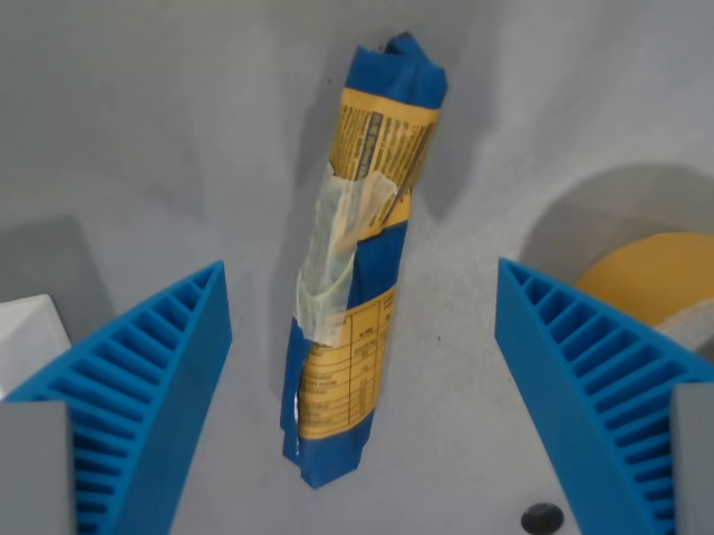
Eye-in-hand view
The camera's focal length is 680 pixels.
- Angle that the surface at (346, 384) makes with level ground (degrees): 40
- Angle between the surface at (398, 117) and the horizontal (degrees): 9
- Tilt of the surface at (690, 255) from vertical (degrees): 2
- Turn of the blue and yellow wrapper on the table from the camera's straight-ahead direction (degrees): 8
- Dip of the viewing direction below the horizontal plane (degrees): 69
